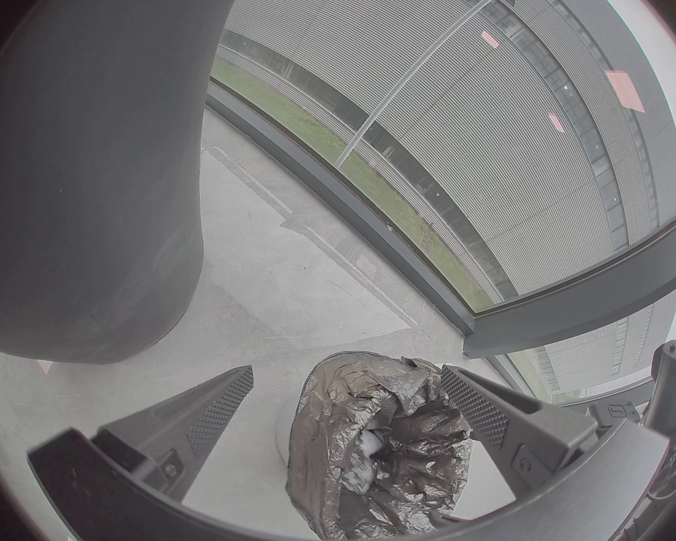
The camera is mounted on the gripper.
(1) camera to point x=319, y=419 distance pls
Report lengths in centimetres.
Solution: 14.9 centimetres
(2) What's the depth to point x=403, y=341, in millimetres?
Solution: 489 millimetres
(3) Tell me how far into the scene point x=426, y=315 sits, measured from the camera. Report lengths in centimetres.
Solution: 56.9 centimetres
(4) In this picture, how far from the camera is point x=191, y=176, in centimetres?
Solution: 14.4 centimetres
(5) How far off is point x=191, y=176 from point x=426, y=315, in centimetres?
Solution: 61.8 centimetres
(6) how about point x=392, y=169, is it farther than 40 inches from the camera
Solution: no
